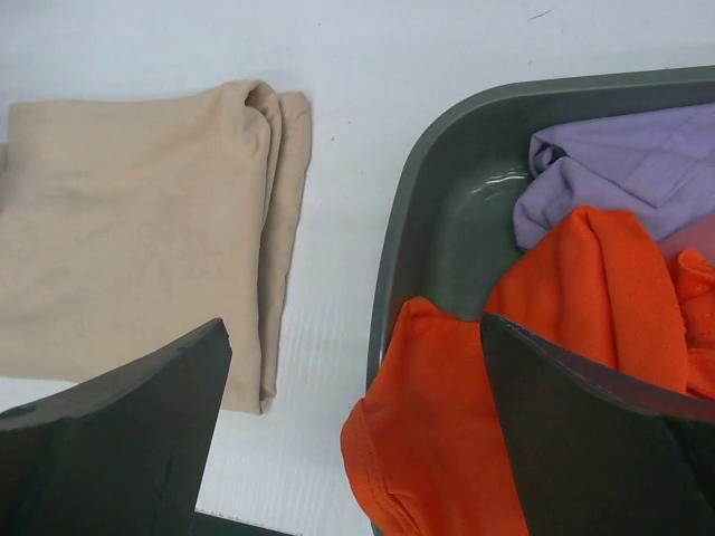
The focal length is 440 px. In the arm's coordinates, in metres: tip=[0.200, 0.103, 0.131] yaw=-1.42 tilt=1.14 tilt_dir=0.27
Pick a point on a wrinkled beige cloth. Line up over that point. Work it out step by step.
Wrinkled beige cloth: at (150, 212)
Spot straight below the gripper: (389, 340)
Error right in the picture ~ -0.193 m
Error up in the picture ~ 0.106 m
Picture right, in the arm's axes = (cos(yaw), sin(yaw)) = (cos(-1.42), sin(-1.42)) = (0.150, -0.989)
Picture up, in the arm's axes = (-sin(yaw), cos(yaw)) = (0.989, 0.150)
Move = error right * picture right + error up * picture up = -0.193 * (0.150, -0.989) + 0.106 * (0.989, 0.150) = (0.076, 0.207) m
Target = tip + move = (0.200, 0.103) + (0.076, 0.207) = (0.276, 0.310) m
Distance to move = sqrt(0.076**2 + 0.207**2) = 0.221 m
Lined up before the move (within 0.02 m)? 0.221 >= 0.02, so no
